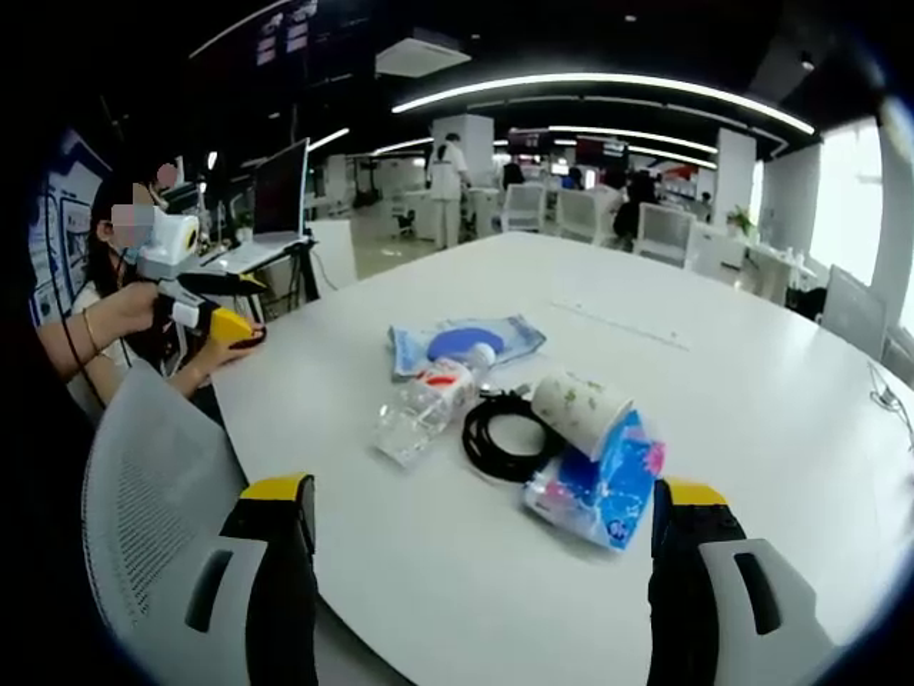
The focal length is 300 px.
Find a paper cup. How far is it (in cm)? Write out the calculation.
Position in the image: (581, 408)
Endpoints: (561, 434), (593, 381)
Apparent span = √((593 − 561)² + (434 − 381)²) = 62 px
Actual span ≈ 5.5 cm
Distance = focal length × actual span ÷ apparent span = 300 × 5.5 ÷ 62 = 26.6 cm
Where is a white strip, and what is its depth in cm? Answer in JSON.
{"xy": [446, 96], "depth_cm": 367.9}
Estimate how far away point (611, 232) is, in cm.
228.1
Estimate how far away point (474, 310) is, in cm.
56.0
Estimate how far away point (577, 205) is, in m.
2.282
